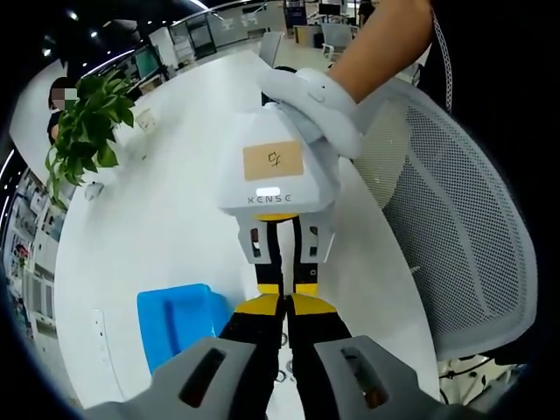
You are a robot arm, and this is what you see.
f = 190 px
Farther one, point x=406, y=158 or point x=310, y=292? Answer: Point x=406, y=158.
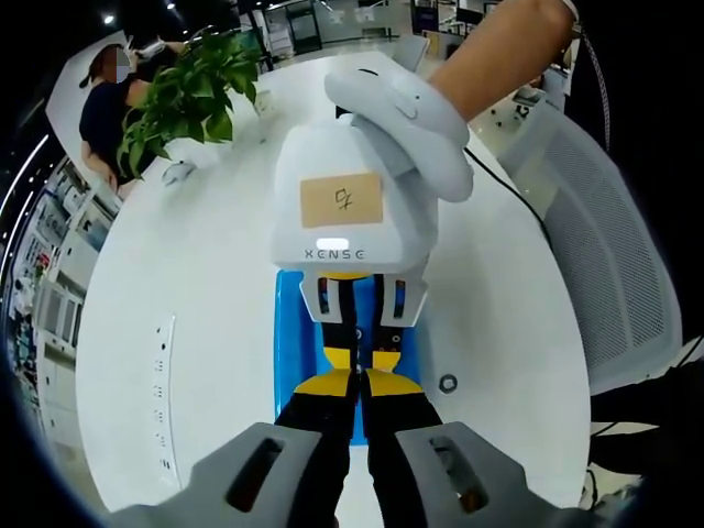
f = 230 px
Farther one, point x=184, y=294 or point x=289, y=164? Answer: Point x=184, y=294.
